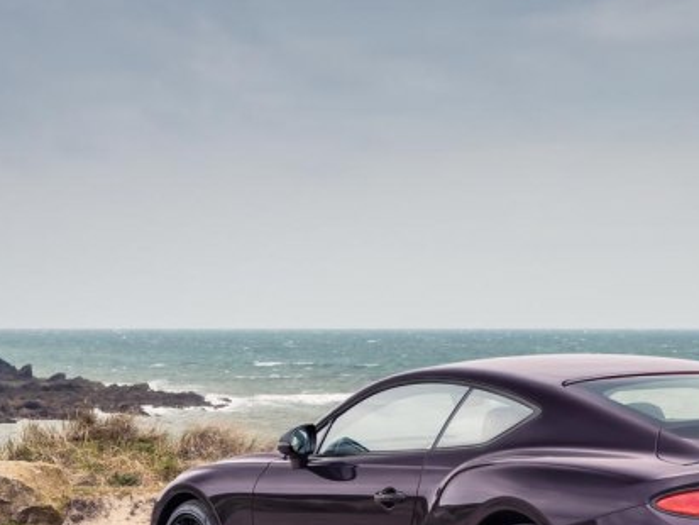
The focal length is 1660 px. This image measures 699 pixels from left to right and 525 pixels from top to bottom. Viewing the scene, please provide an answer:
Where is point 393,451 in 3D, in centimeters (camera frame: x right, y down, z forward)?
(21, 90, 786)

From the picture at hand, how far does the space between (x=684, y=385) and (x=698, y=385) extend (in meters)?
0.07

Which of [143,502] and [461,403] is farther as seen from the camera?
[143,502]

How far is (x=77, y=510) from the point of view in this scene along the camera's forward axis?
659 inches

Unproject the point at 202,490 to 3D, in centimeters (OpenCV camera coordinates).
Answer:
(-81, 125, 905)

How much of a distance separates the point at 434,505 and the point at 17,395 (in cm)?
6427

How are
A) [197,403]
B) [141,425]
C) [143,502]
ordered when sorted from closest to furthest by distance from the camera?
[143,502] → [141,425] → [197,403]

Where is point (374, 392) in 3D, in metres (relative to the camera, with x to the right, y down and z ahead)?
(0.13, 0.65, 8.30)

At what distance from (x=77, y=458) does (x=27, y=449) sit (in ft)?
2.13

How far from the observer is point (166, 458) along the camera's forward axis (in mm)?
21085

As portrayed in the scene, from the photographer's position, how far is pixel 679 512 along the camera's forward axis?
250 inches

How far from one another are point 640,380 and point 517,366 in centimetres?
64

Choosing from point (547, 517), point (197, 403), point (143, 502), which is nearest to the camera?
point (547, 517)

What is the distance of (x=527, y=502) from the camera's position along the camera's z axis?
6.80 metres

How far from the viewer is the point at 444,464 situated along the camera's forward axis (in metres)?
7.48

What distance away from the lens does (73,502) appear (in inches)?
664

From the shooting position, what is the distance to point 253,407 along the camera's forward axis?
195 ft

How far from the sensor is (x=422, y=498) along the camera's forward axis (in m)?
7.48

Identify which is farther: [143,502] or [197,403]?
[197,403]

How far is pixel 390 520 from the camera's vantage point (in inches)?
302

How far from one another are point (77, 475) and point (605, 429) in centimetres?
1341

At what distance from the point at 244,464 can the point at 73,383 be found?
220 feet

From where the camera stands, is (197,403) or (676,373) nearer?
(676,373)
